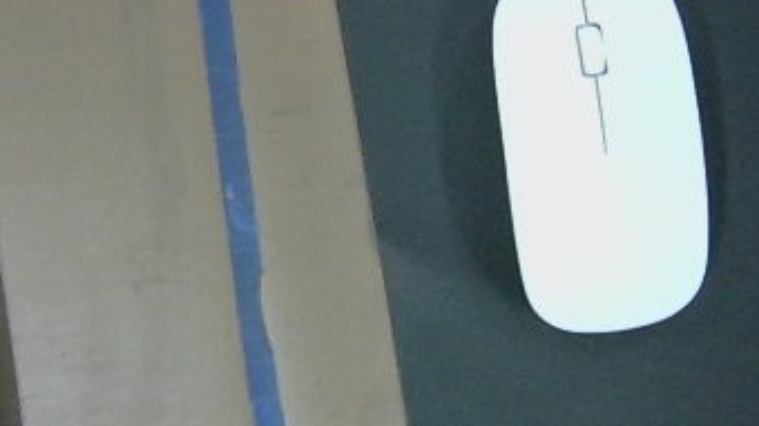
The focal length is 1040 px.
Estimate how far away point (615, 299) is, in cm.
31.3
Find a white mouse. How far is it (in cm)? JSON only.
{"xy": [597, 99], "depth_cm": 30.2}
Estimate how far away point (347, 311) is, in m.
0.335
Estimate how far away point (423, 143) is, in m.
0.327
